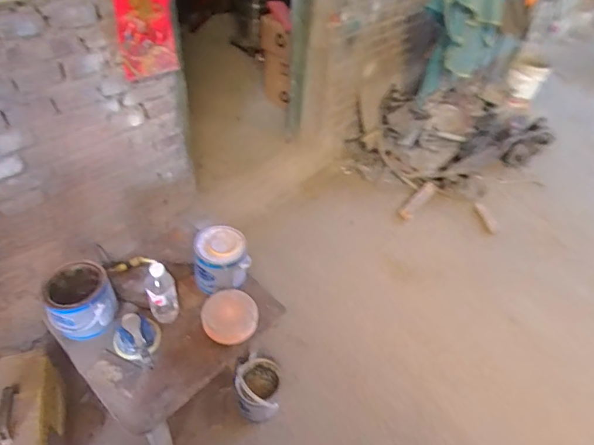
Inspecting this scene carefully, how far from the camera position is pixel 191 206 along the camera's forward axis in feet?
6.169

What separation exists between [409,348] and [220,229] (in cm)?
95.5

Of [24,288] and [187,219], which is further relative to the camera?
[187,219]

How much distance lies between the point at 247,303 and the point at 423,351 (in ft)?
2.942

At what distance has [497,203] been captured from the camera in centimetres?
242.1

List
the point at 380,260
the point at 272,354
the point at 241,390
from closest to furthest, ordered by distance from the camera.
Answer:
the point at 241,390 < the point at 272,354 < the point at 380,260

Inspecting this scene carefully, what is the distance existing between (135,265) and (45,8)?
0.737m

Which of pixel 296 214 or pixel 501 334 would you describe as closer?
pixel 501 334

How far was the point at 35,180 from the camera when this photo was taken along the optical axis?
1.241 m

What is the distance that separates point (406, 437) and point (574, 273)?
4.502 ft

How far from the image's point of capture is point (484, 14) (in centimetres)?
192.7

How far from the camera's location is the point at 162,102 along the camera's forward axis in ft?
4.815

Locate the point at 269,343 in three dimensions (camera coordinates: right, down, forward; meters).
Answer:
(-0.105, 0.468, 1.596)

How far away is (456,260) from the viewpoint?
6.850 feet

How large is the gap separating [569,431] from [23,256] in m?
2.026

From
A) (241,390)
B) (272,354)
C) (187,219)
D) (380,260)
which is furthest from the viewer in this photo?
(380,260)

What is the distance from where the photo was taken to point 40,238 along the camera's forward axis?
1.367 meters

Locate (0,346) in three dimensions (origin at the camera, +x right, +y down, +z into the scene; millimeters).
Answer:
(-1052, 439, 1461)

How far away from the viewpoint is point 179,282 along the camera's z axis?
4.285 ft

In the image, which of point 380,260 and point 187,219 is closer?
point 187,219

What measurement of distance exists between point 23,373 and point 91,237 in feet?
1.574

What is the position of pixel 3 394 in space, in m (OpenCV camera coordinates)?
(-0.846, 0.498, 1.189)

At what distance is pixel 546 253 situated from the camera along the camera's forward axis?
7.365 ft
